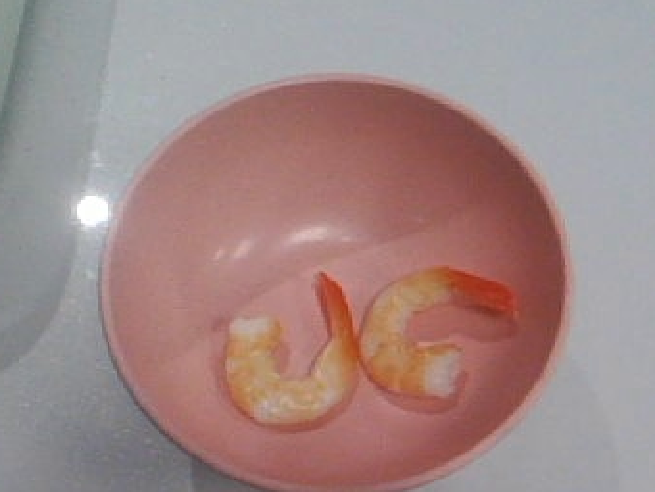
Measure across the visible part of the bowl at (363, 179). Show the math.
Real size ≈ 13.6 cm
Opposite edges: (100, 287), (571, 287)
Size in the image = 571 − 100 = 471 px
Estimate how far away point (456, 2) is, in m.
0.387
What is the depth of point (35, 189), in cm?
35.7
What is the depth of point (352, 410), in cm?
31.0
